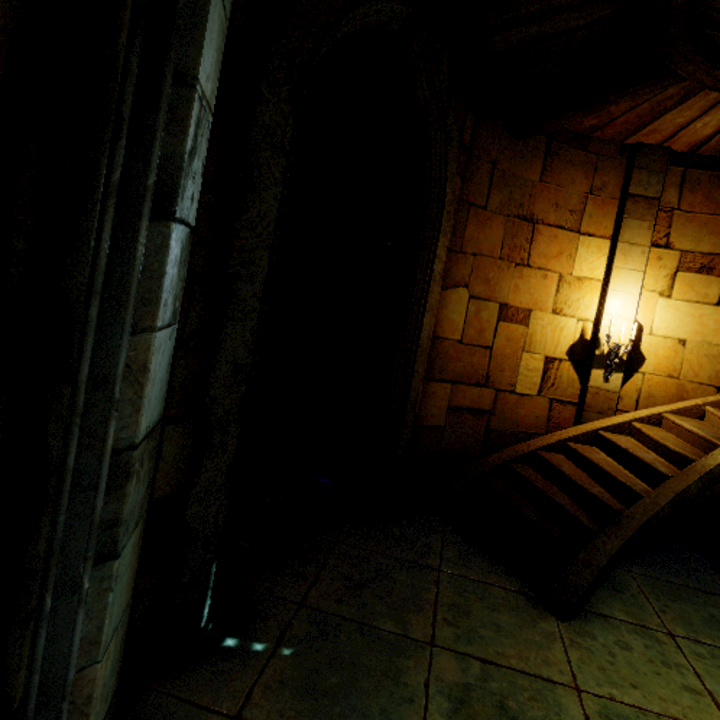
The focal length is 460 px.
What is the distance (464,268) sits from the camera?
6.34 m

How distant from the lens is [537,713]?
11.1 ft

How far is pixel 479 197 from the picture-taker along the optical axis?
6.22 metres

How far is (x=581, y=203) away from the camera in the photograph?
6667 millimetres

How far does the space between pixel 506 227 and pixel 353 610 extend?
17.0ft

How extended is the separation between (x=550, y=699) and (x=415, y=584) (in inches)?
56.7

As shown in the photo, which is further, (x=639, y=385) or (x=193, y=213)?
(x=639, y=385)

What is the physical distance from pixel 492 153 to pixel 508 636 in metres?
5.68

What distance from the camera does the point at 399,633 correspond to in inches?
155

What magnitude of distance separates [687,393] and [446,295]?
4.00 meters

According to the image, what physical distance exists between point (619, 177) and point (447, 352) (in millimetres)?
3790

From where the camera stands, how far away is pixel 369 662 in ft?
11.8

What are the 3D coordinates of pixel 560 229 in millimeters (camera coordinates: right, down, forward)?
(3054, -2009, 6701)

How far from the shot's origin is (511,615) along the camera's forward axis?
441 centimetres

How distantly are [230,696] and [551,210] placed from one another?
6.69 metres

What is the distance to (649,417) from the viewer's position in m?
6.56

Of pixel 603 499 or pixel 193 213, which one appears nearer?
pixel 193 213

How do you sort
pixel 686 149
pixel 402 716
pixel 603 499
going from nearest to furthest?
pixel 402 716
pixel 603 499
pixel 686 149

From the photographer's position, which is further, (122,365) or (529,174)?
(529,174)

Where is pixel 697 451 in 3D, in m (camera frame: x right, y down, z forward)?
(3.86, 1.02, 5.15)

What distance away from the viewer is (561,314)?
272 inches

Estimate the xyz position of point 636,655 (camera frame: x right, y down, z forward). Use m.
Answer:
(2.43, 2.55, 4.12)

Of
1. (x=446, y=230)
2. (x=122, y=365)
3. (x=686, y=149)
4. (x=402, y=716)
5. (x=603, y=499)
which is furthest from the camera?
(x=686, y=149)
